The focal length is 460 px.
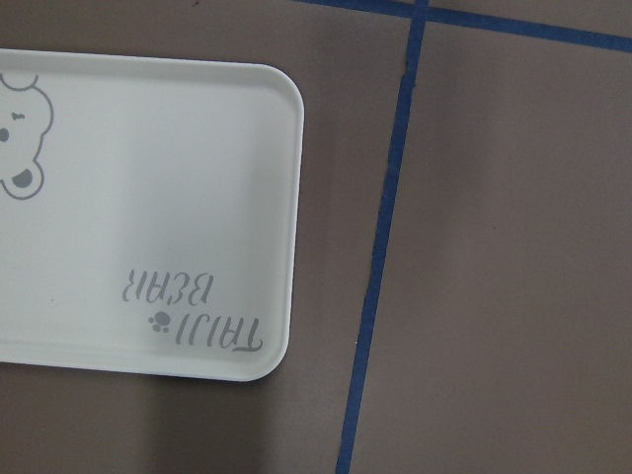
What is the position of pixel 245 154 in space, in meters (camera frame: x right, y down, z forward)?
(-0.052, -0.058, 0.329)

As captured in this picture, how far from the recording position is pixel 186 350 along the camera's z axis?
0.336m

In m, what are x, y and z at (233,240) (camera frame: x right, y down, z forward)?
(-0.061, 0.004, 0.332)

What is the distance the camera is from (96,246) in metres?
0.335

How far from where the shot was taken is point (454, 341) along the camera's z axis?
0.334m

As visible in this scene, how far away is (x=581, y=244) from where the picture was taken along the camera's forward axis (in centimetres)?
32.9

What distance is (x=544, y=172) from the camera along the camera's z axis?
327mm

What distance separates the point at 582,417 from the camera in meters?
0.335

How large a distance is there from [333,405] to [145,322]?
0.496ft

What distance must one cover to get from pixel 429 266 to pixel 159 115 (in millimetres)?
223

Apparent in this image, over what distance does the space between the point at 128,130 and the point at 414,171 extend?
208 millimetres

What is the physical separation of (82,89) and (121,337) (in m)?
0.183

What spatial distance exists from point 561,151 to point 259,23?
235mm

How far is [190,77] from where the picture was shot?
1.071 ft

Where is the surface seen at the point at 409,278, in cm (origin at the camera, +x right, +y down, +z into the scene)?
(6.7, 3.2, 33.2)

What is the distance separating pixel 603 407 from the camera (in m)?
0.335

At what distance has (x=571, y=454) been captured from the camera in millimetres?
337

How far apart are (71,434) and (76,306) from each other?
0.097 m
